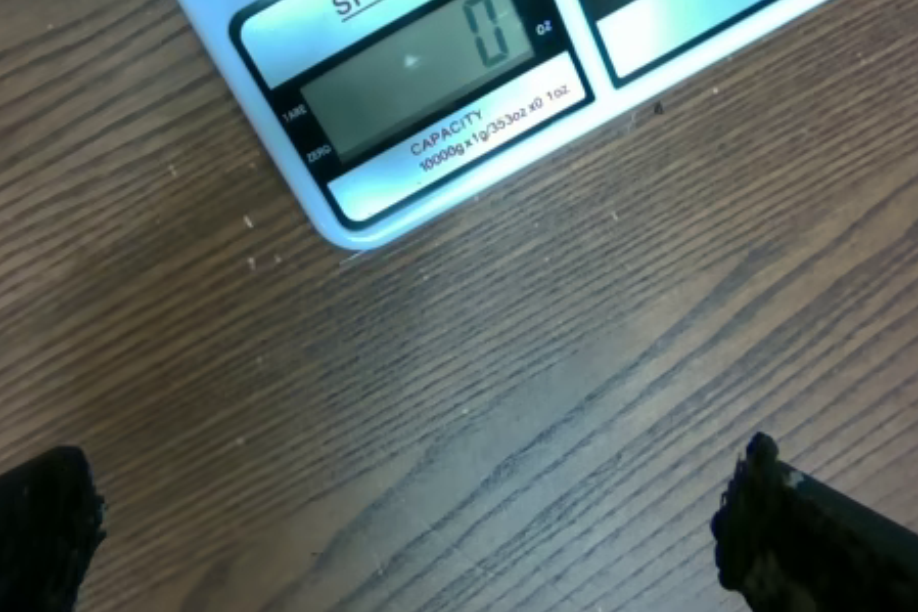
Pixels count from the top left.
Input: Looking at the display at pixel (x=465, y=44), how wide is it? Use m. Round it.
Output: About 0.02 m, judging by the image.
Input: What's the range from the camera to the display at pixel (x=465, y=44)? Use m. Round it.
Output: Looks like 0.15 m.
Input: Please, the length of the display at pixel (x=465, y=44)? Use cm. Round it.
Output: It measures roughly 5 cm.
